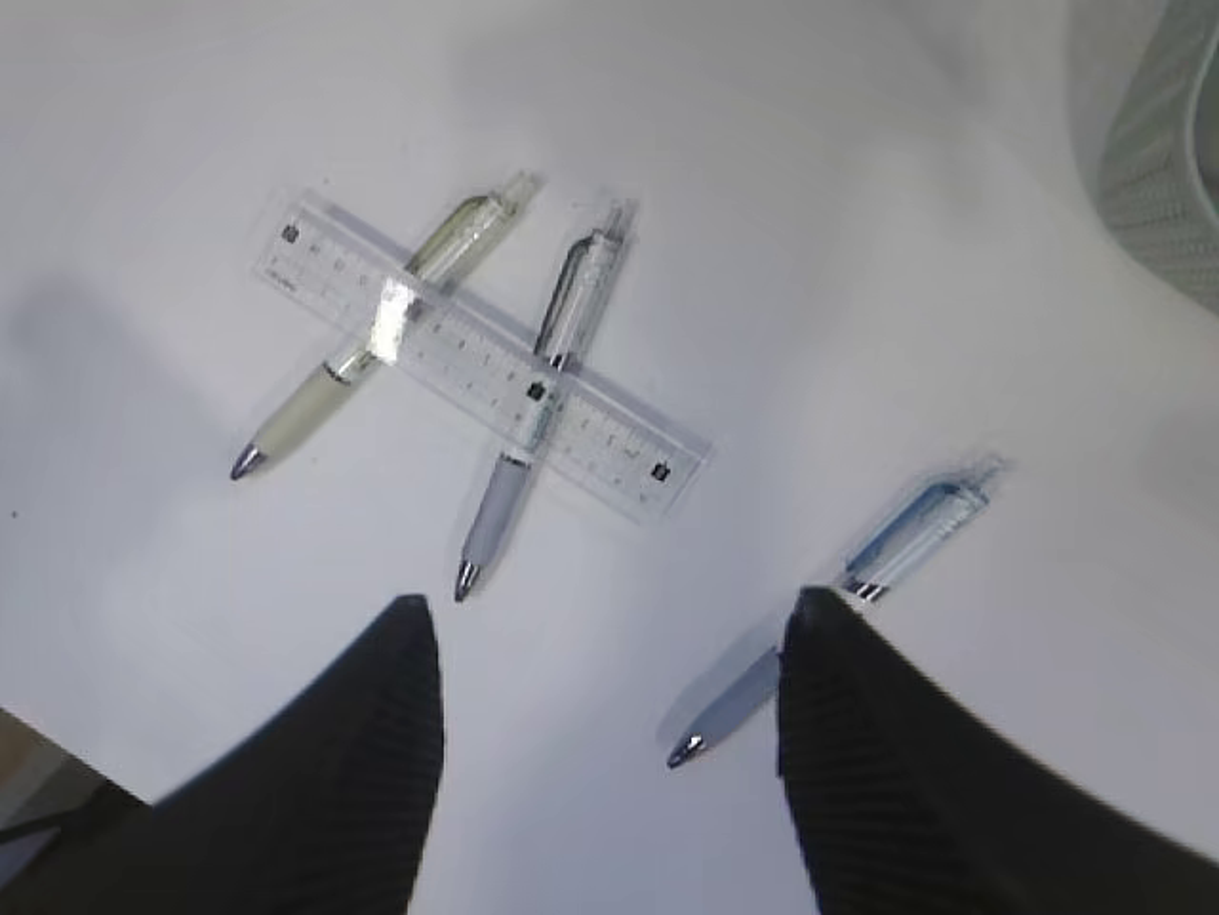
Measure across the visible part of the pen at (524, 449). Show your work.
Physical size ~ 13.5 cm
Edge pixels: (478, 582), (607, 217)
Size in pixels = sqrt((607 - 478)**2 + (582 - 217)**2) = 387 px
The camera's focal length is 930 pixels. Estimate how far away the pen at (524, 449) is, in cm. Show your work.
Distance = focal length * physical size / size in pixels = 930 * 13.5 / 387 = 32.4 cm
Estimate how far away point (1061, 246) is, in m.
0.302
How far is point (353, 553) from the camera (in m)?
0.340
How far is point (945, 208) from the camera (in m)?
0.306
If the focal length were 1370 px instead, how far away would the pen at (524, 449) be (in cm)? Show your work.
Distance = focal length * physical size / size in pixels = 1370 * 13.5 / 387 = 47.8 cm
